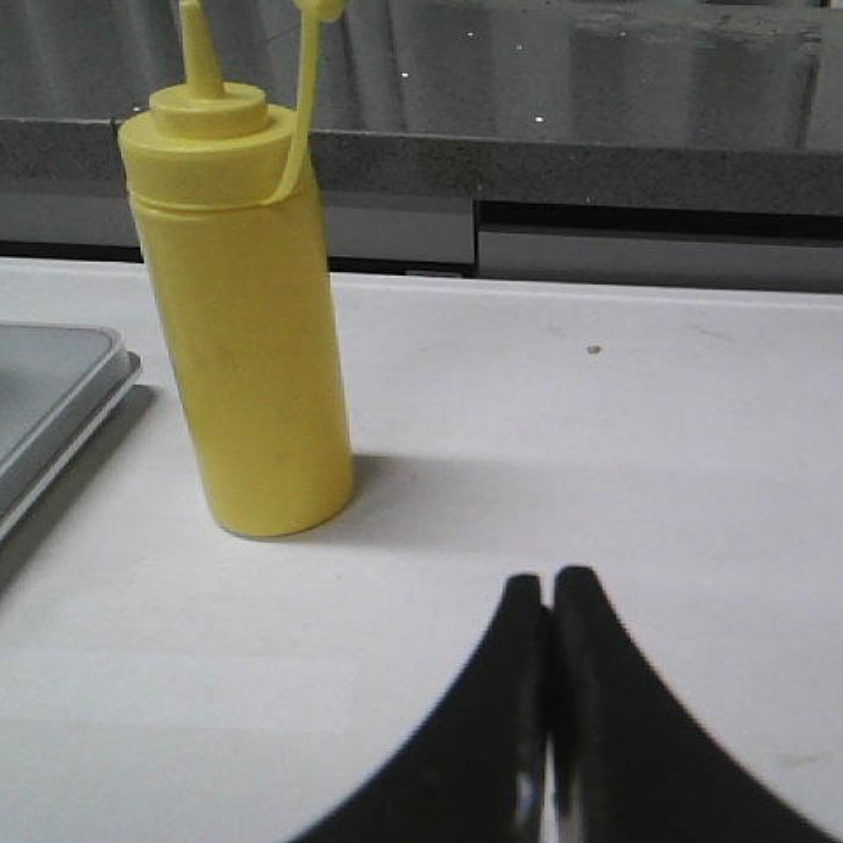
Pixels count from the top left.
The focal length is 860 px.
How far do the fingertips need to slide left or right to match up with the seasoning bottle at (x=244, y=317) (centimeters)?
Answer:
left: 11.1 cm
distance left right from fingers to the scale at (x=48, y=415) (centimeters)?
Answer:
left: 21.9 cm
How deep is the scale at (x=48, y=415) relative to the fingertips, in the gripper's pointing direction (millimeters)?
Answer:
~247 mm
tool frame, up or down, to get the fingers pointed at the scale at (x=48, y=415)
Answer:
down
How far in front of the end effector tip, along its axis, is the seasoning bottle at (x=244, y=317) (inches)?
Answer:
~7.7 in
